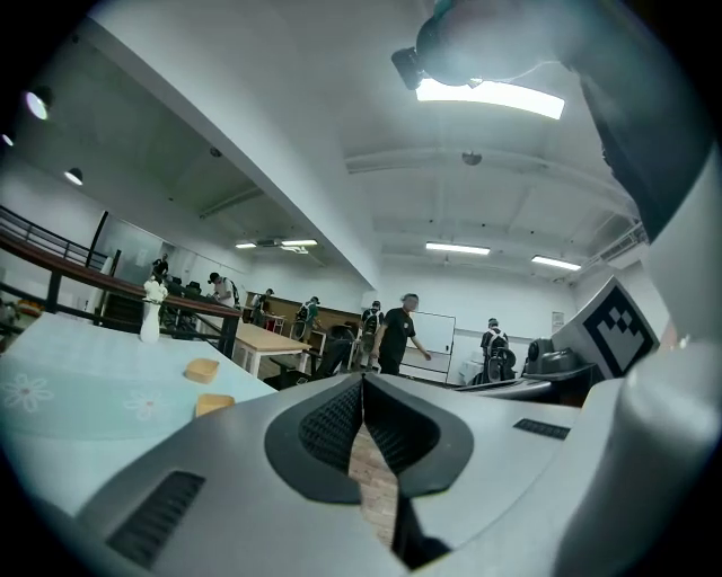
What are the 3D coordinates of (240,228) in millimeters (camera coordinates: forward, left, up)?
(4848, 4011, 2077)

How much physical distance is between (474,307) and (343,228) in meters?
3.53

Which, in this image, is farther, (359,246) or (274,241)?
(274,241)

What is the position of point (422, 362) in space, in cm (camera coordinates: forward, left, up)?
(369.8, -144.5, -170.0)

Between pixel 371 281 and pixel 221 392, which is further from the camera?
pixel 371 281

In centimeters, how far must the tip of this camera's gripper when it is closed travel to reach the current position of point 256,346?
150.1

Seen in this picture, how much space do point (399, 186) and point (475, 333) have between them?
3.59 metres

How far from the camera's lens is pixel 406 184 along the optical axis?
2.60 m

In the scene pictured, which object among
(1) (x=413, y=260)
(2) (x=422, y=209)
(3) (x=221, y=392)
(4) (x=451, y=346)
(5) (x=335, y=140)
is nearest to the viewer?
(3) (x=221, y=392)

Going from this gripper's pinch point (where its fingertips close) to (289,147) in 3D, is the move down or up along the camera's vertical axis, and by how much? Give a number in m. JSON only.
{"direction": "up", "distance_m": 1.476}

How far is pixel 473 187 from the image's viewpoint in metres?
2.29

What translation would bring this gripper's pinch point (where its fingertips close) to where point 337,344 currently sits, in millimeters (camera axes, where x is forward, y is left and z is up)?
(1270, 199, -401)

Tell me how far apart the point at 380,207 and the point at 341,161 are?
1332 millimetres

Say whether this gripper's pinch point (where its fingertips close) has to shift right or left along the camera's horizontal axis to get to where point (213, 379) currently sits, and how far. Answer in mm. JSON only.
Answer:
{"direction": "left", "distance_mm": 593}

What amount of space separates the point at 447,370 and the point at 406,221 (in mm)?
3501

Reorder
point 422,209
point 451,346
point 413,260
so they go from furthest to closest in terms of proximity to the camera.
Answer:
point 413,260
point 451,346
point 422,209

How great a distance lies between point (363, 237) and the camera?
330.6cm

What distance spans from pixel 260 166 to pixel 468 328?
15.258ft

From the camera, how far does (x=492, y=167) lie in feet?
5.81

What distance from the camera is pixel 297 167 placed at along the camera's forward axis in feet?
4.90

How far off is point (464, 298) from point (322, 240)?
3.56m

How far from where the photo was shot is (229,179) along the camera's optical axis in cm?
291.0

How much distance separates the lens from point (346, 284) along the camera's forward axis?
194.88 inches

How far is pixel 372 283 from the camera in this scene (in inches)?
159.29

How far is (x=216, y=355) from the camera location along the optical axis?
28.78 inches

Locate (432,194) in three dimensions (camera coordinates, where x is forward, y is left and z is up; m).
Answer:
(2.682, -1.281, 1.712)

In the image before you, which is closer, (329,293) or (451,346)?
(451,346)
